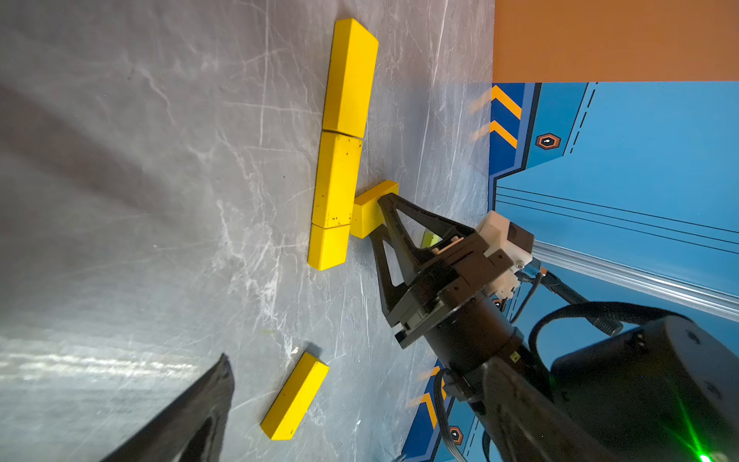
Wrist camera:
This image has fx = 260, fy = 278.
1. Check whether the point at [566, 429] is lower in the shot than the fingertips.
Yes.
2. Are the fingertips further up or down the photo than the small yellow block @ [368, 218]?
The fingertips are further down in the photo.
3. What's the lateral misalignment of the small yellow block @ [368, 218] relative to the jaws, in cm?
I'd say 0.6 cm right.
